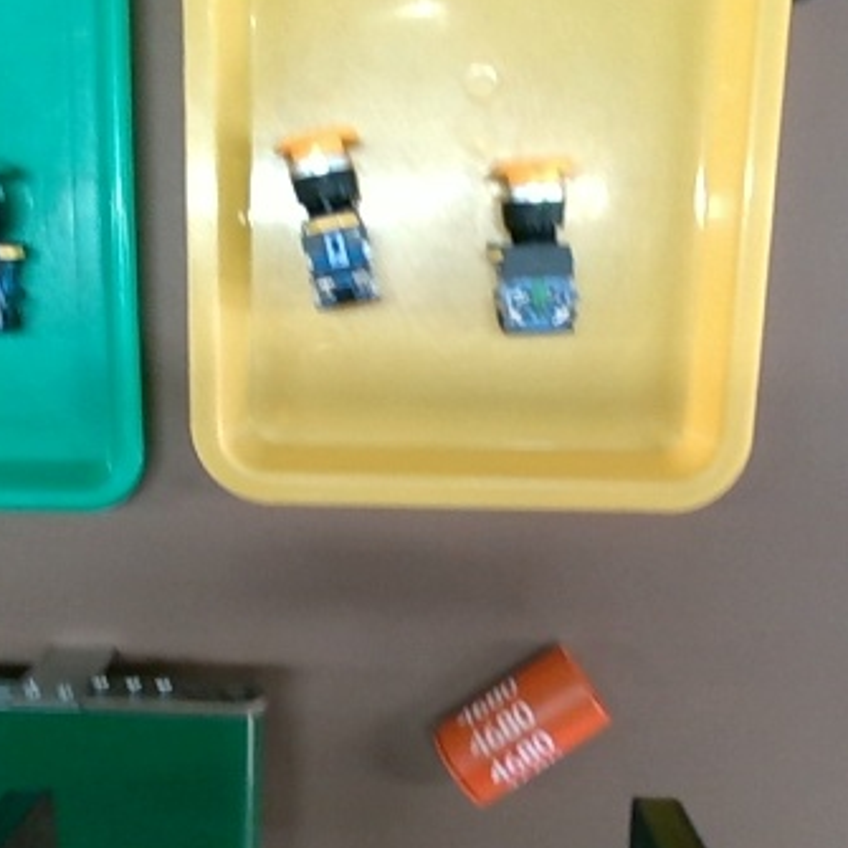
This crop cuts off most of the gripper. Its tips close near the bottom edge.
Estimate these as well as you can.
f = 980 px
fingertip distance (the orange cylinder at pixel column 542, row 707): 332 millimeters.
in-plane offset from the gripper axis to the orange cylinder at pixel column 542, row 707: 76 millimeters right, 96 millimeters down.
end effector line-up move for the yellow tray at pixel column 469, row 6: 38 millimeters right, 235 millimeters up.
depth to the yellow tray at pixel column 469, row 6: 447 millimeters.
